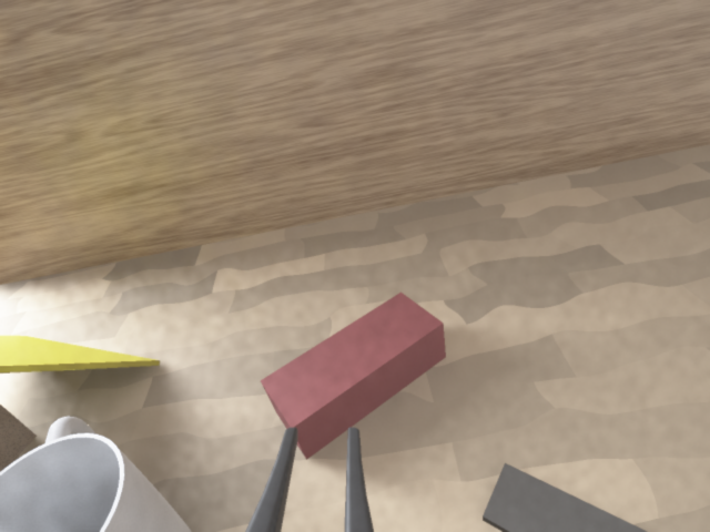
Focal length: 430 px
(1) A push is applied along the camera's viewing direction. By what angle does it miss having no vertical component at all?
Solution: Roughly 37 degrees
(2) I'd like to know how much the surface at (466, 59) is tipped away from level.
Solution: Roughly 90 degrees
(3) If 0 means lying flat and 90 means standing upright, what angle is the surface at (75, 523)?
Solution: Roughly 88 degrees
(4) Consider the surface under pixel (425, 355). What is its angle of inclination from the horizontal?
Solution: Roughly 90 degrees
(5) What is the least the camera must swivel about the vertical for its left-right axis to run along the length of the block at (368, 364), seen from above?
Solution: Roughly 35 degrees
